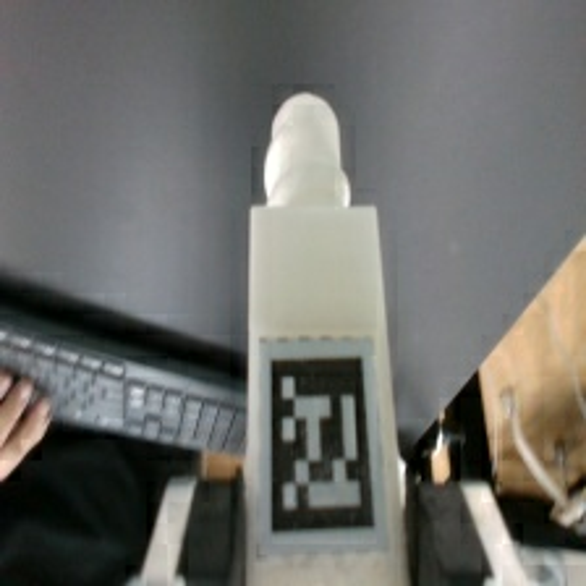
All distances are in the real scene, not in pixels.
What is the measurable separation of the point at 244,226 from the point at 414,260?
144mm

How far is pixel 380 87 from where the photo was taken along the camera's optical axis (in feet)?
0.871

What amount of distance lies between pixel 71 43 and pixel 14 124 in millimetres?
68

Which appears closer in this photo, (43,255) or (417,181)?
(417,181)

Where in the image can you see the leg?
[317,289]

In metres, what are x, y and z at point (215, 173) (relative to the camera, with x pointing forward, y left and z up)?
(0.304, 0.060, 0.047)

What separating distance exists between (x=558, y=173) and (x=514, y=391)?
1.504 metres

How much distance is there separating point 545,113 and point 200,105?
22.8cm

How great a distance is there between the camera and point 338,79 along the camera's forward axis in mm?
263

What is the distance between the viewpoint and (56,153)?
11.67 inches

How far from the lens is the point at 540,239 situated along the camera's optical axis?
33.5cm

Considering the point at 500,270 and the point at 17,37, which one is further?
the point at 500,270

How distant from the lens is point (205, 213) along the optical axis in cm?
32.5

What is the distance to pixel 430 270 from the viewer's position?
1.171 feet

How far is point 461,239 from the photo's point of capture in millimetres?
336

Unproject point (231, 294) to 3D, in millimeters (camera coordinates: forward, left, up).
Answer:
(379, 60, -3)

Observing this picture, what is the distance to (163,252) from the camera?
349 millimetres

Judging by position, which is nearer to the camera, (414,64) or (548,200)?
(414,64)
